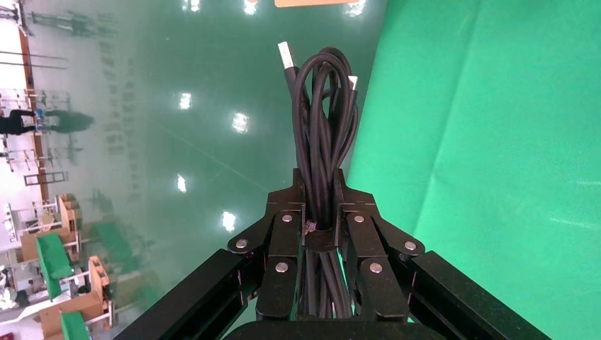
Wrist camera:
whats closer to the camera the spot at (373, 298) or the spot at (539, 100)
spot at (373, 298)
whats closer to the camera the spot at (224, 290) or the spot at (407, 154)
spot at (224, 290)
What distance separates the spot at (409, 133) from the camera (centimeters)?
38.3
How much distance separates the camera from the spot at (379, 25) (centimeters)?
38.4
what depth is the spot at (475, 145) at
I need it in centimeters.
33.6
